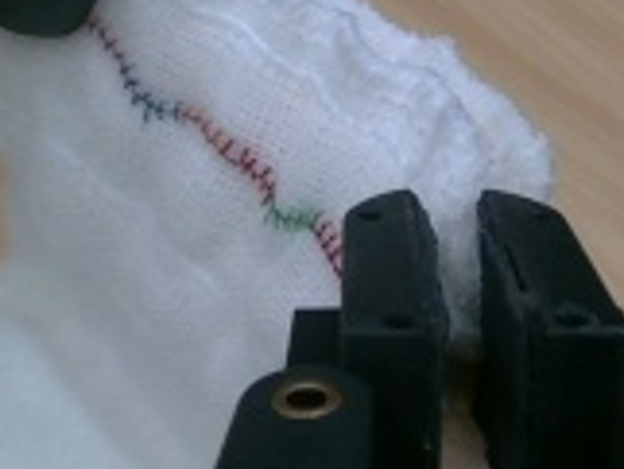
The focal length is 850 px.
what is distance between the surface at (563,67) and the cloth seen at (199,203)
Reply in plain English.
Roughly 18.7cm in a straight line.

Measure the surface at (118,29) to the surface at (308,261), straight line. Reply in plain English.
I get 5.2cm.

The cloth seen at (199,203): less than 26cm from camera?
Yes.

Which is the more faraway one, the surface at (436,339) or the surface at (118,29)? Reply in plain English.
The surface at (118,29) is further.

